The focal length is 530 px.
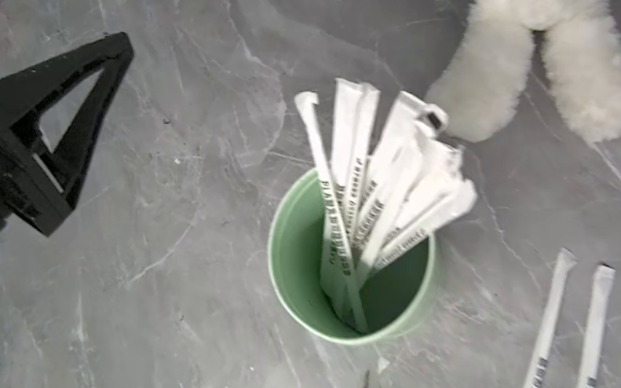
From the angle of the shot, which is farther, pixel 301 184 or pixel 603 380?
pixel 603 380

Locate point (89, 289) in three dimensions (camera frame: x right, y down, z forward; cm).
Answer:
(-20.5, 8.2, 52.8)

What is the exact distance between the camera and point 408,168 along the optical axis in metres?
0.288

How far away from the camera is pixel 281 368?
1.536 feet

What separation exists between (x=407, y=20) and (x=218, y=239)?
269 millimetres

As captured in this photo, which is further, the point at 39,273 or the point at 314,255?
the point at 39,273

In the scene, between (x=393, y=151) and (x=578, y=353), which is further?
(x=578, y=353)

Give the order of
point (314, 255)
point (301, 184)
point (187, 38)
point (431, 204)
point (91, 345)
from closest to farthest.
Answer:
point (431, 204) → point (301, 184) → point (314, 255) → point (91, 345) → point (187, 38)

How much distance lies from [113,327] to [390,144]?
1.129ft

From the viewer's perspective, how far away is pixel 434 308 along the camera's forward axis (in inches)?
17.55

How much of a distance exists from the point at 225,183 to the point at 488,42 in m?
0.269

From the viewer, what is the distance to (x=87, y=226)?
1.783 ft

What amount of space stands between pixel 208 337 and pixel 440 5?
14.32 inches

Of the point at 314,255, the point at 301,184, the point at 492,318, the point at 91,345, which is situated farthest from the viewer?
the point at 91,345

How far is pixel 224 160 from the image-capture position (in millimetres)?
523

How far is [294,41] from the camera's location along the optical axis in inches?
20.94

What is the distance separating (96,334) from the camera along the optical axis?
51.7 centimetres

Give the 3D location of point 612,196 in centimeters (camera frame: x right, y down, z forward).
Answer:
(25.7, 0.1, 42.8)

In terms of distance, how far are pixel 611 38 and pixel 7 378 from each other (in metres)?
0.601

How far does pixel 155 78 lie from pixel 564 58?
0.398 meters

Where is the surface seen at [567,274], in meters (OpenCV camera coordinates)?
(0.213, 0.061, 0.425)

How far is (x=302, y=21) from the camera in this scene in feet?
1.756

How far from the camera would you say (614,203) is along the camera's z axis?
427mm
